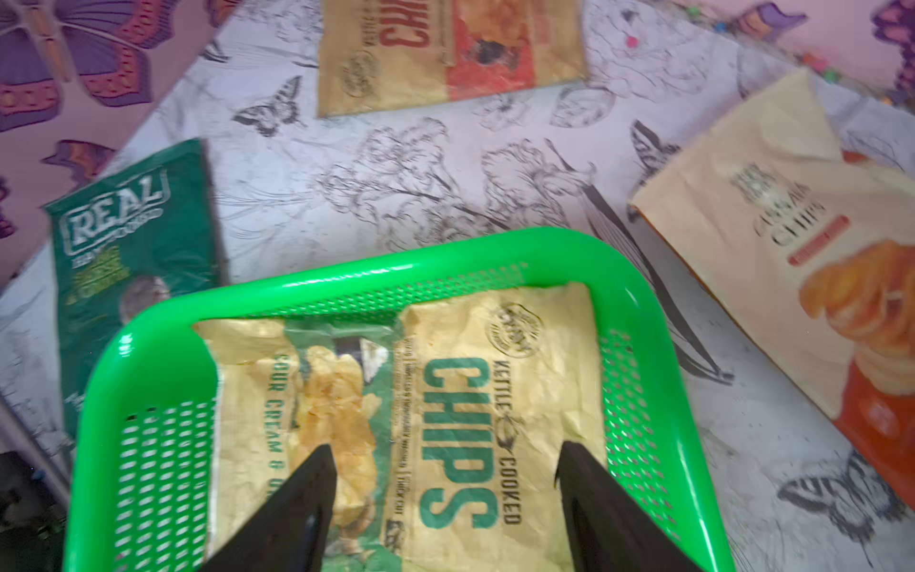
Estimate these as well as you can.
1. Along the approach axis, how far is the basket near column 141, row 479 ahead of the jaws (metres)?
Around 0.082 metres forward.
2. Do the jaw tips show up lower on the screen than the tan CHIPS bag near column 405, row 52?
Yes.
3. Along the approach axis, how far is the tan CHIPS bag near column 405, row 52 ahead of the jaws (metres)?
Around 0.337 metres forward.
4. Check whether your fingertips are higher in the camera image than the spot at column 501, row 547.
Yes.
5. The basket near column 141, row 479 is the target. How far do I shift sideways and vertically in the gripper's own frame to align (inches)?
Move the gripper 8.7 inches left and 5.2 inches down.
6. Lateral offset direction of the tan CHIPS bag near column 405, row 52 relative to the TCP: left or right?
Hmm, left.
